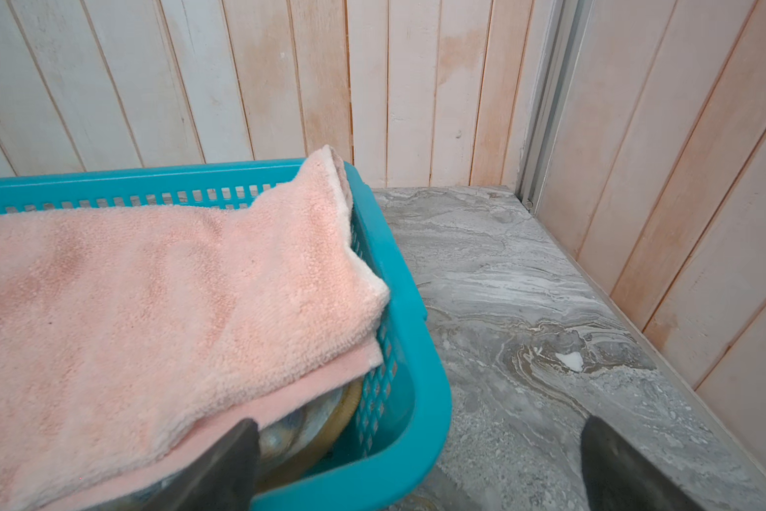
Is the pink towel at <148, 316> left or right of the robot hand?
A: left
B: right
A
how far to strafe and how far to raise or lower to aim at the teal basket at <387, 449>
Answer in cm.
0.9 cm left, 1.7 cm down.
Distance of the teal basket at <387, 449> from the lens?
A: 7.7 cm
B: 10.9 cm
B
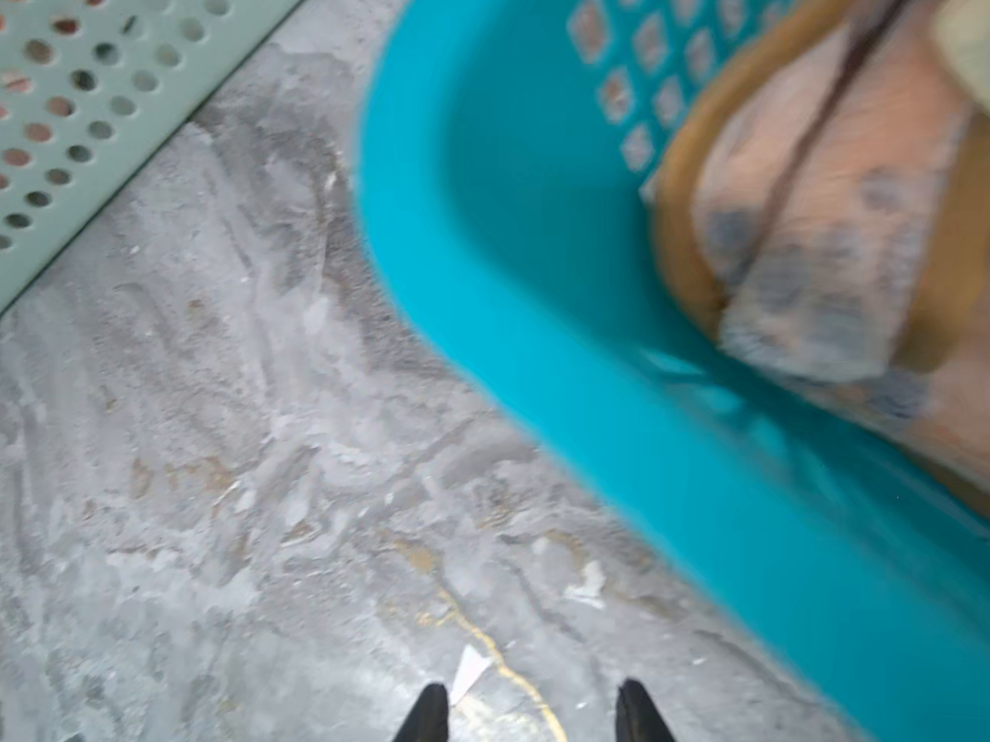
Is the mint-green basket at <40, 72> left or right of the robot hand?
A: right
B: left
B
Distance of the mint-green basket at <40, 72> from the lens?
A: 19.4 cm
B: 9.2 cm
A
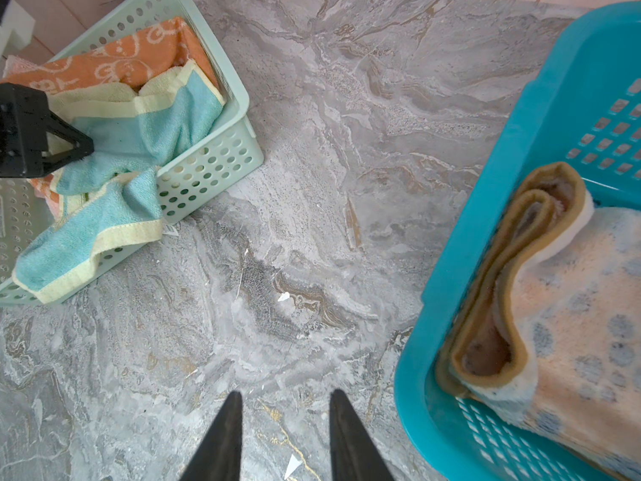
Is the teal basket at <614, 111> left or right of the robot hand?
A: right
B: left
A
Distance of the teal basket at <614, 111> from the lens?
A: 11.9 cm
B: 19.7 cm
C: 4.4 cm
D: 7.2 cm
B
